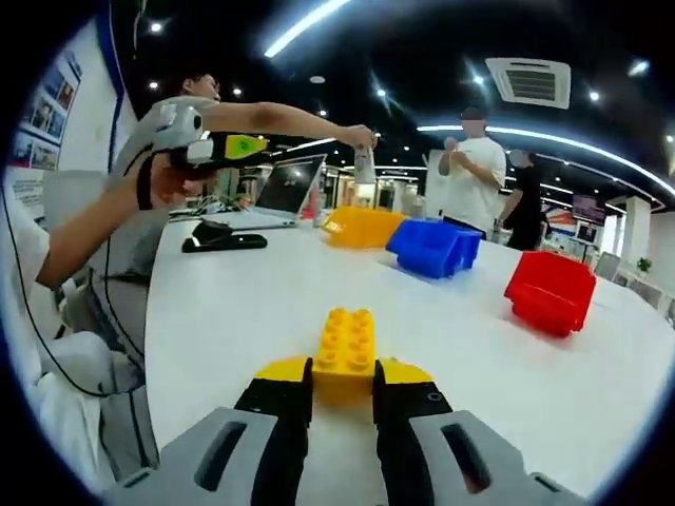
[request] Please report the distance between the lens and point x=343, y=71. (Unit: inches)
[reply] 90.0 in
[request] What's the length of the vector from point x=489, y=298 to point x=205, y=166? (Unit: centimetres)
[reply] 43.2 cm
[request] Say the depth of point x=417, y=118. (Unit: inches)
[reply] 133.5 in
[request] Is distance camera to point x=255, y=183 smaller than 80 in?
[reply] yep
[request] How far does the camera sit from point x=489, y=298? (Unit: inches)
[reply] 10.2 in
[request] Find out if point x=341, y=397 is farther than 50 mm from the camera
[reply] yep
